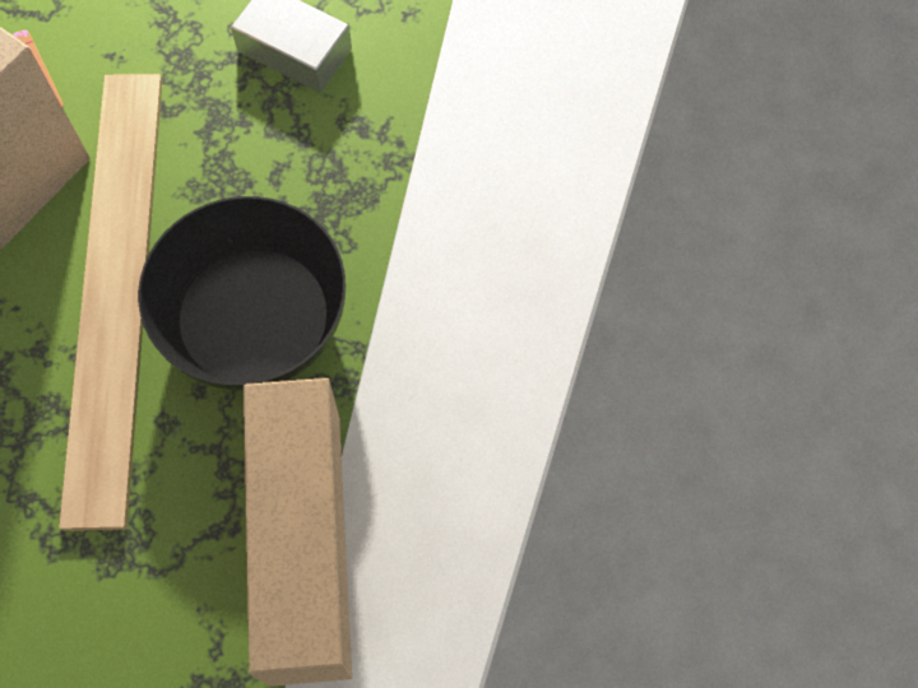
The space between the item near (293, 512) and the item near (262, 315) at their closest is 6 mm.
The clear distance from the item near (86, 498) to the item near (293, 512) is 58 mm.
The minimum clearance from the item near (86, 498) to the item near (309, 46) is 41 mm.
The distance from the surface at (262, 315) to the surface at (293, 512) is 118 mm.
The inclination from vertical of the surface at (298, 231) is 17 degrees.
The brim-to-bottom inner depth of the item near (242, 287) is 32 mm.
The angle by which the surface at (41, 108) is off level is 90 degrees.
